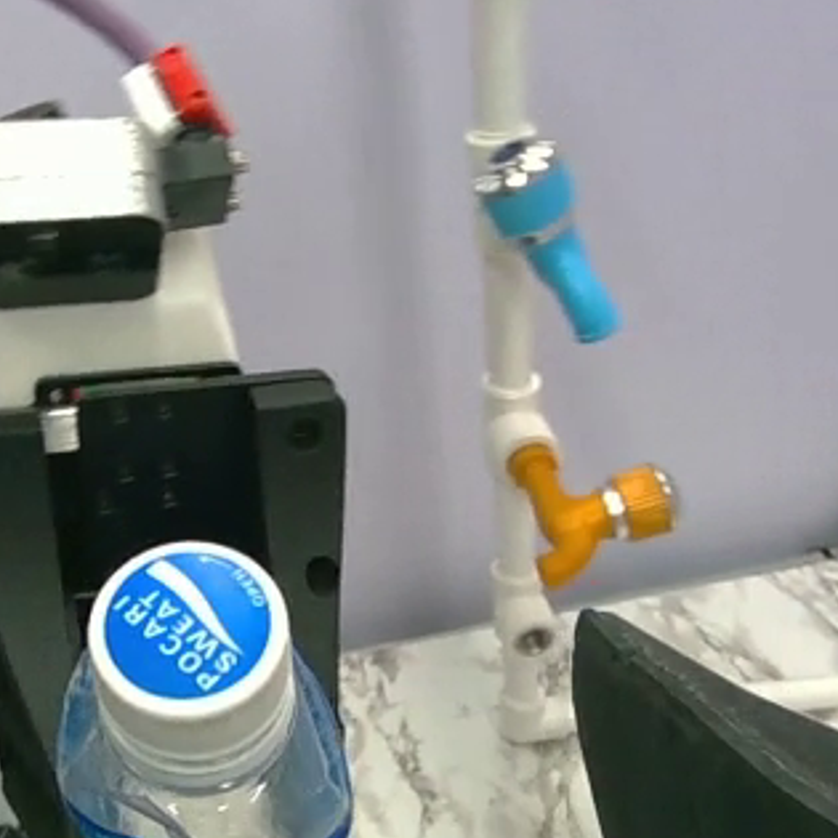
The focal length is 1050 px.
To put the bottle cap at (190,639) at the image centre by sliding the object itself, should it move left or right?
right
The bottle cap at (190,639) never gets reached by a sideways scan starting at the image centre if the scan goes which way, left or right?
right
